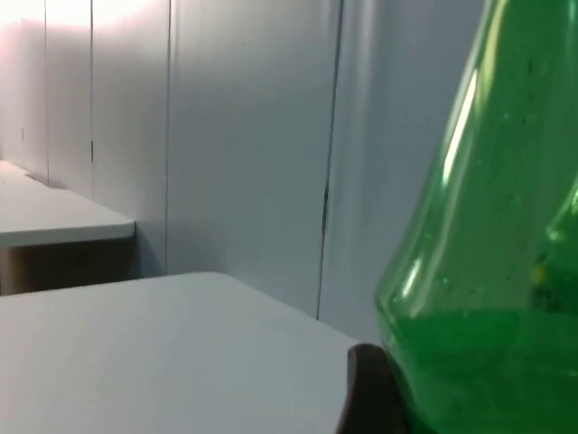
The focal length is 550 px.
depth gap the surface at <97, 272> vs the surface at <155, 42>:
179 mm
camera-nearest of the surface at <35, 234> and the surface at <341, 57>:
the surface at <341, 57>
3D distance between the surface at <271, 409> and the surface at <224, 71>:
443 mm
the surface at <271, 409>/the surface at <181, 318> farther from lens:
the surface at <181, 318>
